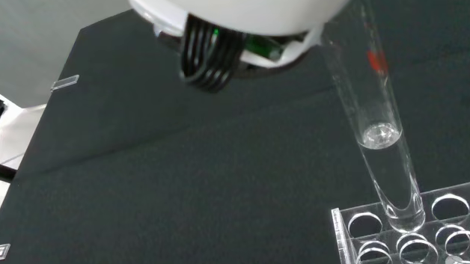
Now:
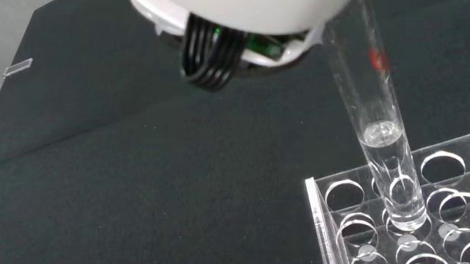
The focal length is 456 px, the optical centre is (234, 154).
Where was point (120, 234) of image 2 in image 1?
[158, 243]
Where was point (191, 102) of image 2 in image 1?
[226, 128]
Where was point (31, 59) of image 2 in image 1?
[77, 75]
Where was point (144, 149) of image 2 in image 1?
[182, 168]
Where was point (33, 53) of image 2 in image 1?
[79, 70]
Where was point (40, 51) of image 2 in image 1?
[86, 69]
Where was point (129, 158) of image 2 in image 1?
[168, 174]
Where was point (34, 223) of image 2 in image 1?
[80, 228]
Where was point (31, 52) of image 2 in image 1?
[78, 69]
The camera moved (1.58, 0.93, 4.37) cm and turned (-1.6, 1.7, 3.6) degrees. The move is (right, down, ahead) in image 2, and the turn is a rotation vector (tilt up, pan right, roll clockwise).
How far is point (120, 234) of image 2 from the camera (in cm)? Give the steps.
Same point in image 1: (158, 243)
Lens distortion: small
With the camera's turn undone = (158, 243) rotated by (1.6, -1.7, -3.6) degrees = (150, 235)
Disparity in x = 150 - 120 = 30 px
Pixels from centre = 150 - 234 = -84 px
Depth = (focal length × move right - pixels from centre × move ahead) / disparity = (456 × 1.58 - (-84) × 4.37) / 30 = (720.48 - (-367.08)) / 30 = 1087.56 / 30 = 36.3 cm
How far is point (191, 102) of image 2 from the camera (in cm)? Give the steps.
Same point in image 1: (226, 128)
Lens distortion: small
With the camera's turn undone = (226, 128) rotated by (1.6, -1.7, -3.6) degrees = (210, 116)
Disparity in x = 210 - 191 = 19 px
Pixels from centre = 210 - 234 = -24 px
Depth = (focal length × move right - pixels from centre × move ahead) / disparity = (456 × 1.58 - (-24) × 4.37) / 19 = (720.48 - (-104.88)) / 19 = 825.36 / 19 = 43.4 cm
